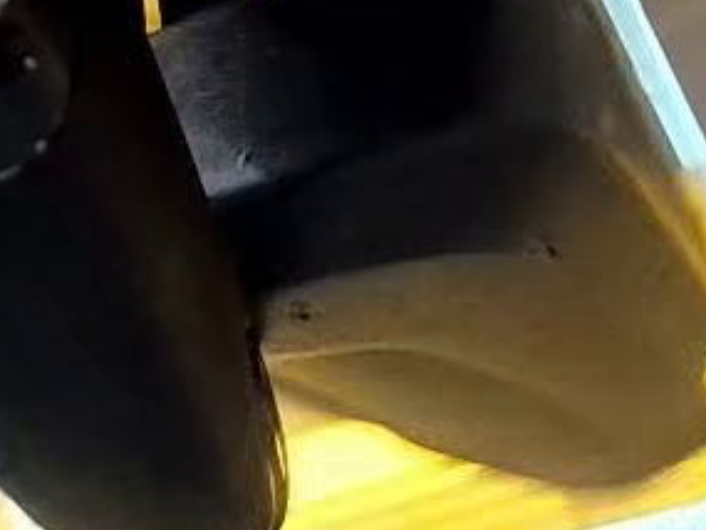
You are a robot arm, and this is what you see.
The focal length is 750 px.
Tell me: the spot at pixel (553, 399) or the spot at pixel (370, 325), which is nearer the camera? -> the spot at pixel (370, 325)
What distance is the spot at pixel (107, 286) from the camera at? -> ~7 cm
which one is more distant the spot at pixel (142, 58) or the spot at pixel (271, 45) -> the spot at pixel (271, 45)
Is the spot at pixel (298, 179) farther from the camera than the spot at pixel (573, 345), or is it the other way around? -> the spot at pixel (573, 345)
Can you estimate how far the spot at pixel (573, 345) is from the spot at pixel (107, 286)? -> ~7 cm
